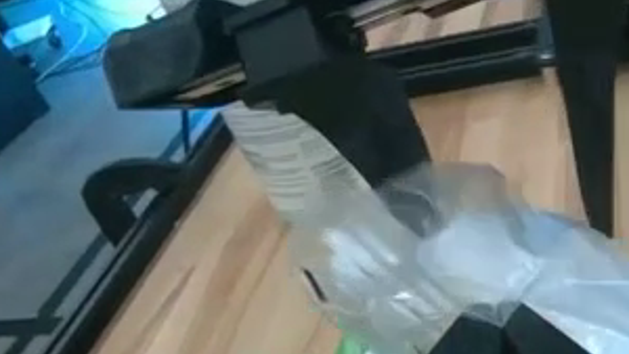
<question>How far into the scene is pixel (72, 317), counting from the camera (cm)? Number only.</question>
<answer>51.2</answer>
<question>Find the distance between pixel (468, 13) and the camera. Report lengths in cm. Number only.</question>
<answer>70.2</answer>
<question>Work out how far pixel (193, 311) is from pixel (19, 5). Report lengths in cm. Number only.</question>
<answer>507.7</answer>
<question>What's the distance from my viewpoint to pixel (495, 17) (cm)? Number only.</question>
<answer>66.4</answer>
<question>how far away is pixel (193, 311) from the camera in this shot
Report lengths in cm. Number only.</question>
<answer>48.8</answer>
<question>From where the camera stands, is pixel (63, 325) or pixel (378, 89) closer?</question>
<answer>pixel (378, 89)</answer>
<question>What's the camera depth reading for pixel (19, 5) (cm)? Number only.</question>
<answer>504.9</answer>
